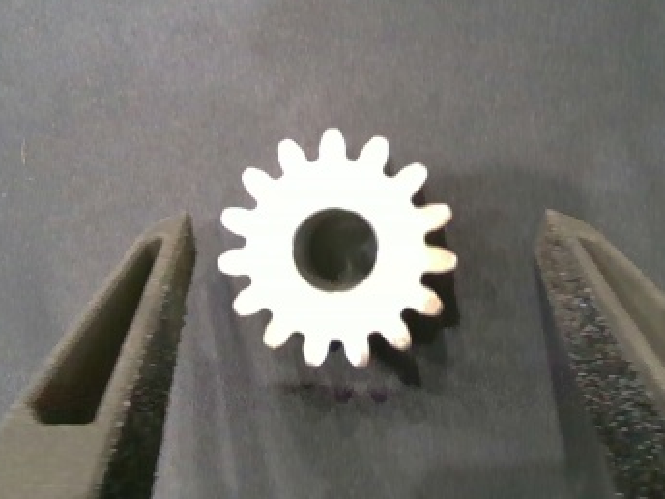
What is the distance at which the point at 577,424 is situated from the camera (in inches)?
5.19

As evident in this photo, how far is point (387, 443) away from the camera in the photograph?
0.14m

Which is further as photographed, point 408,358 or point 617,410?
point 408,358

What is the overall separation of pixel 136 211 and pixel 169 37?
0.04 meters

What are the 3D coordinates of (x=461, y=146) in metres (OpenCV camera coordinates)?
(0.027, -0.022, 0.133)

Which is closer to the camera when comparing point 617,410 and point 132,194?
point 617,410

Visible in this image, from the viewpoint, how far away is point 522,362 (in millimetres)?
133

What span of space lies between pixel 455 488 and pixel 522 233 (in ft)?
0.18

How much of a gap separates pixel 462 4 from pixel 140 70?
0.07 meters

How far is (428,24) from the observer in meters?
0.13

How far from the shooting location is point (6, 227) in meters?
0.14

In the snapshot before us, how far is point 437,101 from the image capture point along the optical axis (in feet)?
0.44

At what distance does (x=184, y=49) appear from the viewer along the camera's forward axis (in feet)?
0.45

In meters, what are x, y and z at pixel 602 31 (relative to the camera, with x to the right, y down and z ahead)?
(0.055, -0.044, 0.131)

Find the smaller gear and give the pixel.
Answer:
(333, 246)

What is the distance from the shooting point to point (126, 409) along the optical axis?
77 mm

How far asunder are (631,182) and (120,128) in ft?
0.36
